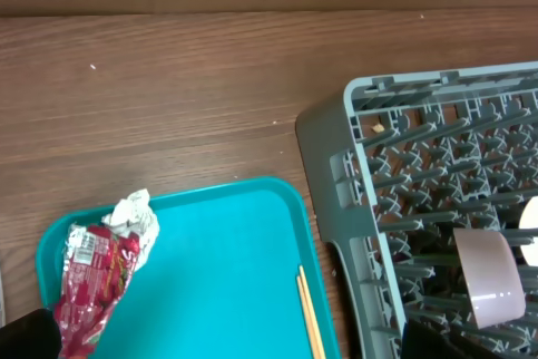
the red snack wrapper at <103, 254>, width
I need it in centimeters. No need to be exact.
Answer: 6 centimeters wide.
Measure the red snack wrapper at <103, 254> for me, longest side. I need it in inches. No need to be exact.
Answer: Around 5 inches long.
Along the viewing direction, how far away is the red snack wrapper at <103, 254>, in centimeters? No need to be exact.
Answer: 36 centimeters from the camera.
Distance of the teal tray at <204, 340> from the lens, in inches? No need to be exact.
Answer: It's about 16 inches away.
